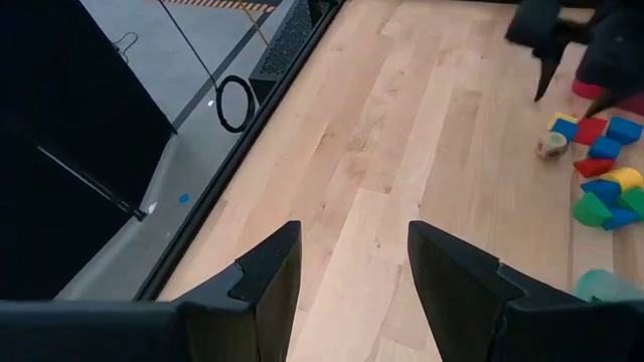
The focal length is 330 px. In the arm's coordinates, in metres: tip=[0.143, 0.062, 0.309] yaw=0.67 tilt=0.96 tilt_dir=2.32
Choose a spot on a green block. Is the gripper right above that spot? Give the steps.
Green block: pixel (591, 212)
Going straight down, the gripper lands at: (368, 360)
Gap right in the image ~ 0.293 m
Gap up in the image ~ 0.157 m
Image right, in the arm's axes = (cos(yaw), sin(yaw)) = (cos(0.67), sin(0.67)) = (0.784, 0.621)
Image up, in the arm's axes = (-sin(yaw), cos(yaw)) = (-0.621, 0.784)
Move = gap right * image right + gap up * image up = 0.293 * (0.784, 0.621) + 0.157 * (-0.621, 0.784) = (0.132, 0.305) m
Target = tip + move = (0.143, 0.062) + (0.132, 0.305) = (0.275, 0.367) m
Distance to move = sqrt(0.132**2 + 0.305**2) = 0.332 m
Lined up (within 0.02 m)? 0.332 >= 0.02, so no
